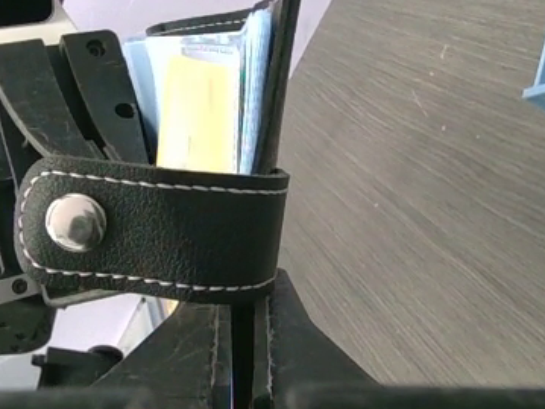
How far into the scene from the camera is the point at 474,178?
390 mm

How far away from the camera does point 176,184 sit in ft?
0.33

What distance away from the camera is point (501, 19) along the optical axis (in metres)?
0.42

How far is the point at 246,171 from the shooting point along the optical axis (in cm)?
12.6

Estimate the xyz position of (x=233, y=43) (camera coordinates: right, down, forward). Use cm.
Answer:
(-0.8, -3.3, 13.4)

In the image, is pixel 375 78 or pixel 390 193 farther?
pixel 375 78

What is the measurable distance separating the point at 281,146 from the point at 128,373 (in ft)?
1.89

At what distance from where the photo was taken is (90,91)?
241mm

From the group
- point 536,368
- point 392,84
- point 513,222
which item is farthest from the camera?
point 392,84

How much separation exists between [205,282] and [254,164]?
30 millimetres

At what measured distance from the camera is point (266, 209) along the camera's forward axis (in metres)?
0.11

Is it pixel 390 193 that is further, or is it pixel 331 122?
pixel 331 122

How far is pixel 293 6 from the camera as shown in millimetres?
125

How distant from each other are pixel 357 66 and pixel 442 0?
0.10 metres

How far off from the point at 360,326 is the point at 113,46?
256 millimetres

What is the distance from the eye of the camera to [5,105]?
232mm

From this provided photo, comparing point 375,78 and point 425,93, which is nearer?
point 425,93

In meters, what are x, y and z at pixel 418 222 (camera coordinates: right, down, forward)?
(0.093, 0.011, 0.420)

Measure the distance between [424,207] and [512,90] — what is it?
89 mm

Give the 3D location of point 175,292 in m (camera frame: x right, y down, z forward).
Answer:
(-0.015, 0.014, 0.103)

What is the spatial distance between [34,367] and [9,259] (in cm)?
26.8

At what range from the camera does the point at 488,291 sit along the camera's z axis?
1.144ft

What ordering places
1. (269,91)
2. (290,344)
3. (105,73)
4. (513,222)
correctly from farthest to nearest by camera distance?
(513,222), (105,73), (269,91), (290,344)
